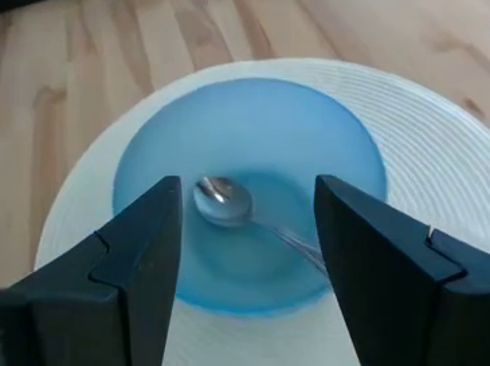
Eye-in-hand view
tcp to the bowl @ x=253, y=156 along the approach axis, how far
In inches, please.
Answer: around 8.7 inches
Gripper pointing at the spoon @ x=222, y=197 with under 2 inches of offset from its axis? (yes/no)
Answer: no
What's the along-axis gap between the gripper tips and the spoon @ x=222, y=197? In inches, please.
Answer: around 7.5 inches
